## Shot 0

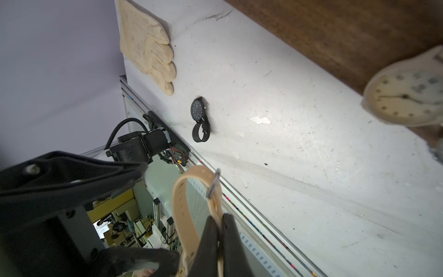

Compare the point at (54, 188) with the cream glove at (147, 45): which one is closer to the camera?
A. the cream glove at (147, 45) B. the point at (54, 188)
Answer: B
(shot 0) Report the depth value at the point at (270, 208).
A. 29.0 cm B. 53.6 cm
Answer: A
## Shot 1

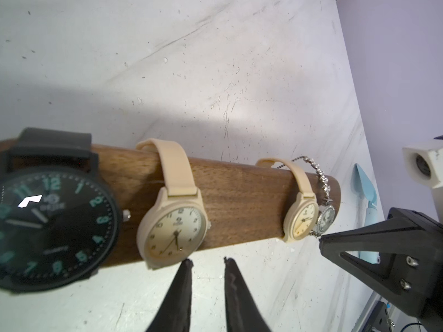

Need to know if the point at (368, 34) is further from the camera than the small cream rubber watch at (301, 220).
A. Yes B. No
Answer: A
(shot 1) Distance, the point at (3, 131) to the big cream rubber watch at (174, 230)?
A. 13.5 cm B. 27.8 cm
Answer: A
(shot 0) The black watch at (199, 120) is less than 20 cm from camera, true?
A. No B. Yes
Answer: A
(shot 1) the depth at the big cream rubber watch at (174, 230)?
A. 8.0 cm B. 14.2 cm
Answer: A
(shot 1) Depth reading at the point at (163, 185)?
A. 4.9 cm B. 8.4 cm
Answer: B
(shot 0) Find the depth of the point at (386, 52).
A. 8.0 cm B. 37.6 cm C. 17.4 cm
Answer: A
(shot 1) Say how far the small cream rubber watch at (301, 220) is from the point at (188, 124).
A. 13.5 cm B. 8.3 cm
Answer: A
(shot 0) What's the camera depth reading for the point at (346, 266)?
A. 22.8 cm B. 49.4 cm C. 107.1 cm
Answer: A
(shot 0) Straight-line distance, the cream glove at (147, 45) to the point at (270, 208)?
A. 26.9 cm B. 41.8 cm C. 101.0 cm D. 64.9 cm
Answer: B
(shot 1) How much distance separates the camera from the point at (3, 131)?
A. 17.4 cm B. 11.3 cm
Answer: B
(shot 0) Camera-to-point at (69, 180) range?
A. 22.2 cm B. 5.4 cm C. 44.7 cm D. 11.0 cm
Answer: D
